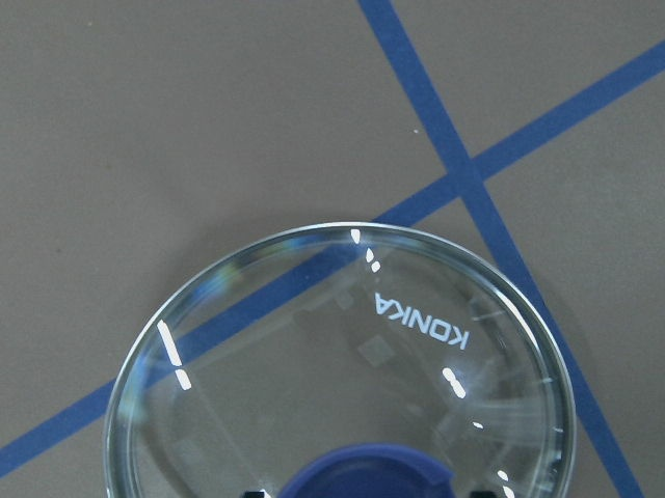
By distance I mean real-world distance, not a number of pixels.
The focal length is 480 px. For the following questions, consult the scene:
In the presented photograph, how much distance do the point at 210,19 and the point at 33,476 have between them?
0.642 ft

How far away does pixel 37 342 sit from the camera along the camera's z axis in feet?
0.615

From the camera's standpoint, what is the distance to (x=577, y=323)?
209 mm

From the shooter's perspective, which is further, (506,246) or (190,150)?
(506,246)

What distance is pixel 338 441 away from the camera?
206 millimetres

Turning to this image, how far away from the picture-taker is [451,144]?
18.9cm

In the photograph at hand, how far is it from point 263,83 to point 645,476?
24.7 centimetres

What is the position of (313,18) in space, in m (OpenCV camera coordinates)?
(-0.007, -0.085, 0.175)

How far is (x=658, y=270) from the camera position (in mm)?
207

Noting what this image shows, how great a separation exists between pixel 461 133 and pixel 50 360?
0.606ft

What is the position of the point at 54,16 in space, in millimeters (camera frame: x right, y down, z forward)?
(-96, -82, 166)

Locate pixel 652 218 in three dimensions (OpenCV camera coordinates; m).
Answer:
(0.135, -0.014, 0.203)

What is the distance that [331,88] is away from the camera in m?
0.180

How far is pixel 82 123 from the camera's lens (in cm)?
17.4

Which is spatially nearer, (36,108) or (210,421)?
(36,108)

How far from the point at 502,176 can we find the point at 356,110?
0.211ft

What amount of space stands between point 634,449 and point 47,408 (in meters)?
0.258

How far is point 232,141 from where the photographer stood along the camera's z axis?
0.180 metres

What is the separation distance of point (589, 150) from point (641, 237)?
45mm

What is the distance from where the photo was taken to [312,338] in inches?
7.76
